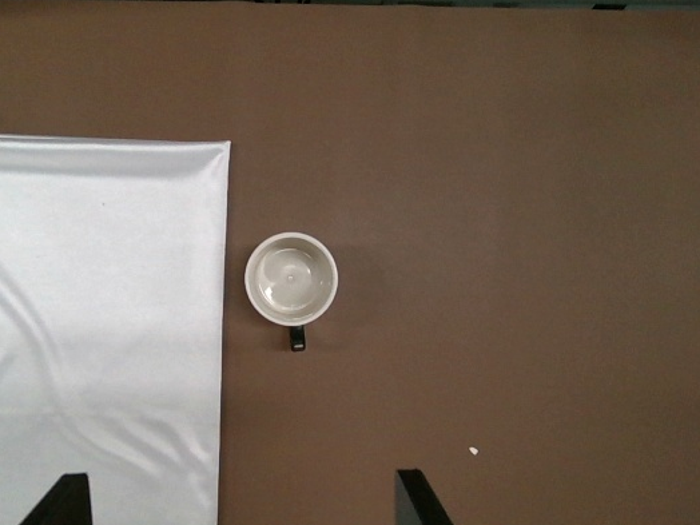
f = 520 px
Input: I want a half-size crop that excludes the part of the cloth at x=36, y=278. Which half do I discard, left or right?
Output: left
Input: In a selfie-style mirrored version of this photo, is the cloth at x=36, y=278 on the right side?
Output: yes
